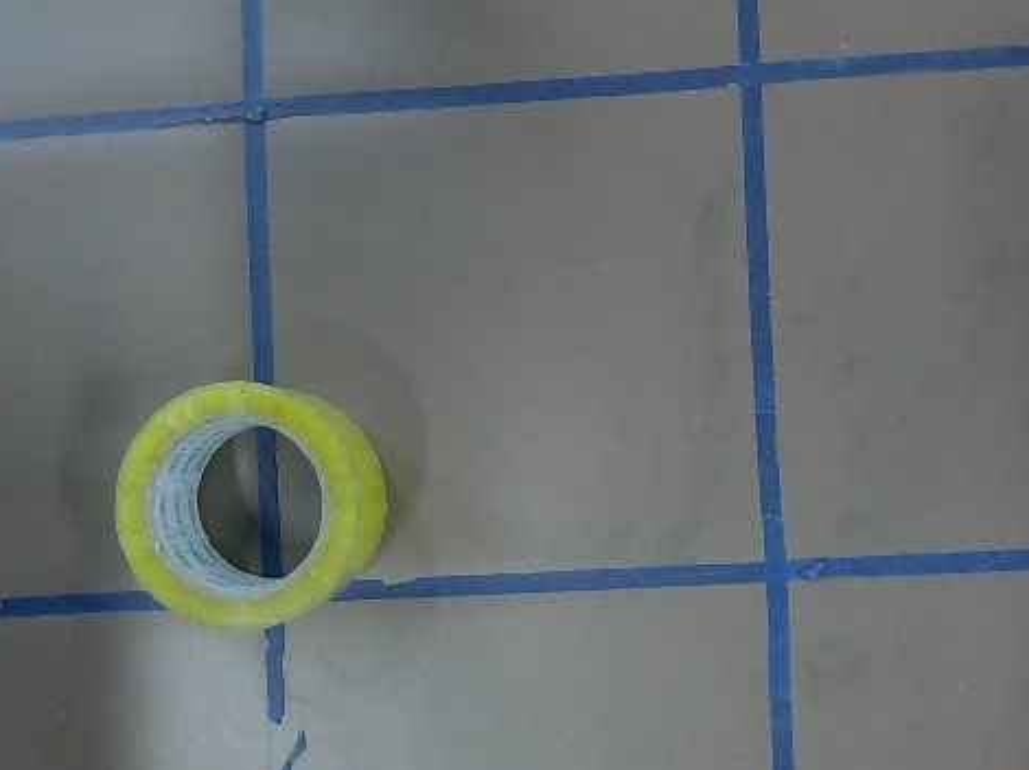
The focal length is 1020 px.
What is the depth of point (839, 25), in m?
0.476
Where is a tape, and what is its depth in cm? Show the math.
Pixel: (167, 547)
Endpoints: (120, 482), (382, 534)
Size in the image = √((382 − 120)² + (534 − 482)²) = 267 px
Physical size ≈ 11.6 cm
Distance = focal length × physical size / size in the image = 1020 × 11.6 / 267 = 44.3 cm
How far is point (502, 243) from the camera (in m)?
0.487
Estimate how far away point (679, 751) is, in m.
0.486
